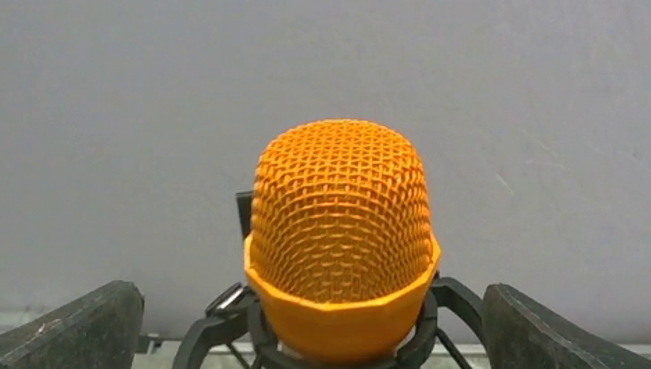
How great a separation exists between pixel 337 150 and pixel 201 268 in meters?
0.440

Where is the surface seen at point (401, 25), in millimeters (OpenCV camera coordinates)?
(50, -104, 401)

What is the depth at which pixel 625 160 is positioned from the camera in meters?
0.464

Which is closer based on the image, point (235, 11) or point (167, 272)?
point (235, 11)

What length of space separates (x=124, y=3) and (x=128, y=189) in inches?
6.23

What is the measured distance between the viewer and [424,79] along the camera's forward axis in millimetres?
424

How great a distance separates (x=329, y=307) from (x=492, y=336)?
0.127ft

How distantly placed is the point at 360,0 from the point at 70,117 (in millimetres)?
230

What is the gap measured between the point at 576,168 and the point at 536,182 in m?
0.032

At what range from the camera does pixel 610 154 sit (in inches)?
18.17

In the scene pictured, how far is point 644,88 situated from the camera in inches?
16.77

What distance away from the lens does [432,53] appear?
1.353ft

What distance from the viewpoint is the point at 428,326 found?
16.1 cm

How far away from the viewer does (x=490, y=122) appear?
1.461 feet

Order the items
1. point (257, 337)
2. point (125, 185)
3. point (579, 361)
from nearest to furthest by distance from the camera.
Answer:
1. point (579, 361)
2. point (257, 337)
3. point (125, 185)

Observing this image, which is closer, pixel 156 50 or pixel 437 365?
pixel 156 50

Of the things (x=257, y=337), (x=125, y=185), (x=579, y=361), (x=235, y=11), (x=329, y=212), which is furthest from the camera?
(x=125, y=185)

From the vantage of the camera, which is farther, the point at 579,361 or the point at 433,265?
the point at 433,265

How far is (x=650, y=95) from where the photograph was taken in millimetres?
429

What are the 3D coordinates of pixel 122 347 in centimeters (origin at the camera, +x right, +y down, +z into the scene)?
(-4.7, 3.7, 13.6)

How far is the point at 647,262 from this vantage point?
0.534 m

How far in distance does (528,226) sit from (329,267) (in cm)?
41.4

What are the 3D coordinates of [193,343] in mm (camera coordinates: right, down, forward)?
(-40, 48, 179)
